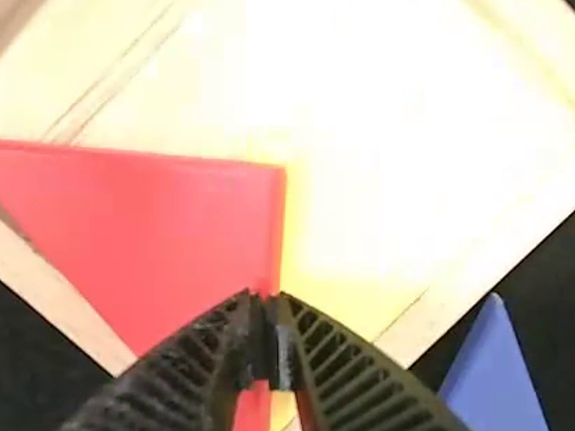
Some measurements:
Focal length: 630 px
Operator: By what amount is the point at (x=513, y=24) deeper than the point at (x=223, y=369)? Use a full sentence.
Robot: From the camera, the point at (x=513, y=24) is more distant than the point at (x=223, y=369) by 1.1 inches.
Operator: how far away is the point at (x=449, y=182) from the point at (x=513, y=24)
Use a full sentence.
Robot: The point at (x=513, y=24) and the point at (x=449, y=182) are 1.4 inches apart.
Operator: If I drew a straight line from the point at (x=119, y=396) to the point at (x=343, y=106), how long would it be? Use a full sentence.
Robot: The 3D distance between the point at (x=119, y=396) and the point at (x=343, y=106) comes to 3.0 inches.
